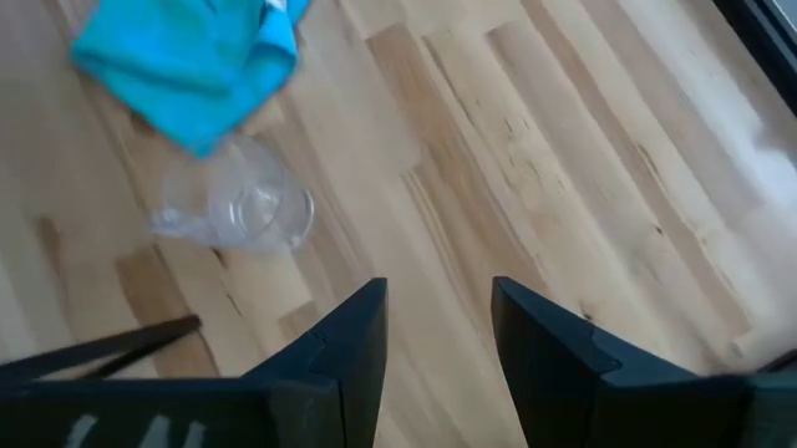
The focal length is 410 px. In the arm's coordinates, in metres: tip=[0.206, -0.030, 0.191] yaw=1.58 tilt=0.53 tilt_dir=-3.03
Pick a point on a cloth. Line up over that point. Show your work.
Cloth: pixel (192, 57)
Spot straight below the gripper: (435, 295)
Error right in the image ≈ -0.198 m
Error up in the image ≈ 0.193 m
Image right, in the arm's axes = (cos(yaw), sin(yaw)) = (cos(1.58), sin(1.58)) = (-0.009, 1.000)
Image up, in the arm's axes = (-sin(yaw), cos(yaw)) = (-1.000, -0.009)
Move = error right × image right + error up × image up = -0.198 × (-0.009, 1.000) + 0.193 × (-1.000, -0.009) = (-0.191, -0.200) m
New position = tip + move = (0.206, -0.030) + (-0.191, -0.200) = (0.015, -0.230) m
Distance to move = √((-0.191)² + (-0.200)²) = 0.277 m
Lined up already (within 0.02 m)? 0.277 ≥ 0.02, so no
